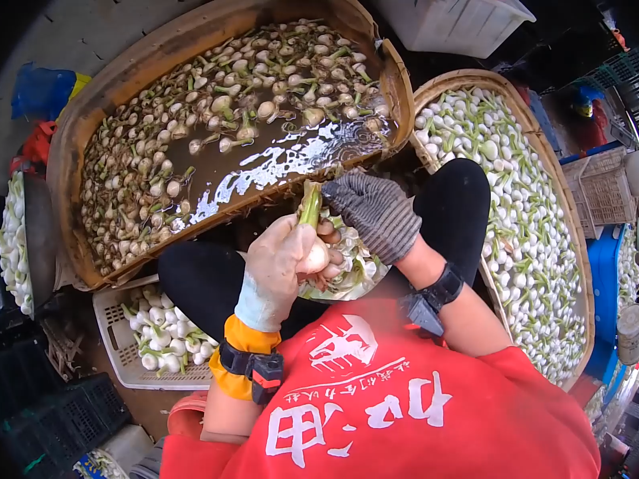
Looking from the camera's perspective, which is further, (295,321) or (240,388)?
(295,321)

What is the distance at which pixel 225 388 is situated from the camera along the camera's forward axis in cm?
24.5

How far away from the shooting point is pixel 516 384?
152 mm

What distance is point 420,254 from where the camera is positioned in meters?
0.249

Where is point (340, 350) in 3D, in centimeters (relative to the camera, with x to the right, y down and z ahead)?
(2.5, 13.1, 27.2)

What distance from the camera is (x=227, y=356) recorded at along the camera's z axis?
249 mm

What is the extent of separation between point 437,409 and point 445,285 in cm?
13.3

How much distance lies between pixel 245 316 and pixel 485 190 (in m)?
0.448

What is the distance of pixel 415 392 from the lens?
0.178 meters

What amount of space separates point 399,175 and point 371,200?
0.681m

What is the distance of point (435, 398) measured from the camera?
164 millimetres

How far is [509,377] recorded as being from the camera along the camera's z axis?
0.164 metres

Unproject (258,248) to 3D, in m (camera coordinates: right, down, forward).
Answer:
(-0.066, 0.010, 0.261)

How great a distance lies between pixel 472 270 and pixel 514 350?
0.636 ft

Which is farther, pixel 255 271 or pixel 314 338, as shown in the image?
pixel 314 338

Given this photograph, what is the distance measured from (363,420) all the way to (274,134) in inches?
25.38

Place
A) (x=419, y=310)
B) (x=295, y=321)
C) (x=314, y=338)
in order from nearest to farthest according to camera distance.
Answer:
(x=419, y=310)
(x=314, y=338)
(x=295, y=321)

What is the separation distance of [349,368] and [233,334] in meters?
0.134

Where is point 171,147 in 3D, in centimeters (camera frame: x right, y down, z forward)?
(-44.4, -28.4, 60.8)

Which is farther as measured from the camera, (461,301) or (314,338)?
(314,338)

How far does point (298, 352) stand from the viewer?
0.280m

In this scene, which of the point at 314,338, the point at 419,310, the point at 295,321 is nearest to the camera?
the point at 419,310

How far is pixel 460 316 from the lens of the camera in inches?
9.88
